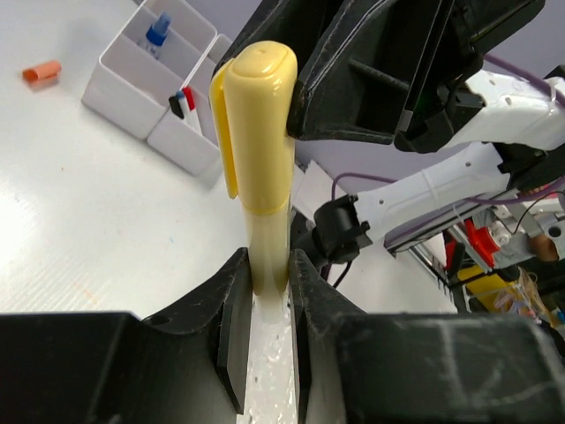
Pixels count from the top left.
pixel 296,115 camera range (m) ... 0.091
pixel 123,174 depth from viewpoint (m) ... 0.434
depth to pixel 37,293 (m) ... 0.309
